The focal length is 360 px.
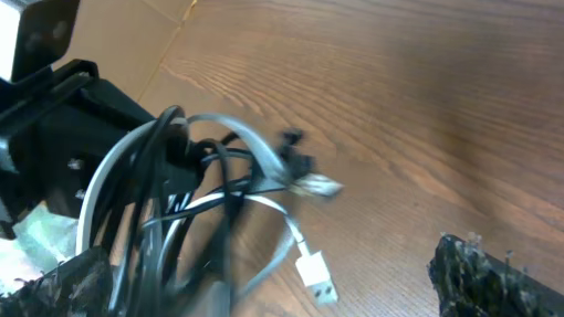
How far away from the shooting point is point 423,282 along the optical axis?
1.109ft

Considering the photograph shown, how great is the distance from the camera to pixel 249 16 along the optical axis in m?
0.72

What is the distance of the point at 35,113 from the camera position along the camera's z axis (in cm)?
16.9

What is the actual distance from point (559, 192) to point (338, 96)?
263mm

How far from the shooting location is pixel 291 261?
0.44 metres

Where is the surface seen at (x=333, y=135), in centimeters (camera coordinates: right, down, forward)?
(6.6, -3.0, 46.9)

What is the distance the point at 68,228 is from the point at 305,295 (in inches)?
33.77

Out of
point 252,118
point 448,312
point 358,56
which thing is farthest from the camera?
point 252,118

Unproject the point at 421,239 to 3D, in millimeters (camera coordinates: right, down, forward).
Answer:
(133, 77, 352)

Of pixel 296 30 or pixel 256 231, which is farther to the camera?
pixel 296 30

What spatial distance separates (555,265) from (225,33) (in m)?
0.68

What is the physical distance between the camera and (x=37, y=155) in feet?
0.55

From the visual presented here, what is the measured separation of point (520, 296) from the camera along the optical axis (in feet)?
0.22

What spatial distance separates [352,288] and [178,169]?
0.853 ft

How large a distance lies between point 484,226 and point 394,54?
0.764 ft

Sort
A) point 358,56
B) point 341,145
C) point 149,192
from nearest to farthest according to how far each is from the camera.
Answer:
point 149,192
point 341,145
point 358,56

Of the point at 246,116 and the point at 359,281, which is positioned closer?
the point at 359,281

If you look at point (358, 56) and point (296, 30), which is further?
point (296, 30)

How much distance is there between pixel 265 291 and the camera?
0.45m

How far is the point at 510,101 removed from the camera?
34.6cm

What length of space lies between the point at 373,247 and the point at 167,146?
265 millimetres

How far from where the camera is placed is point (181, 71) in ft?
2.76

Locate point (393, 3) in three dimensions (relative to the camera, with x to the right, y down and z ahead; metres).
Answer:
(0.149, -0.209, 0.485)
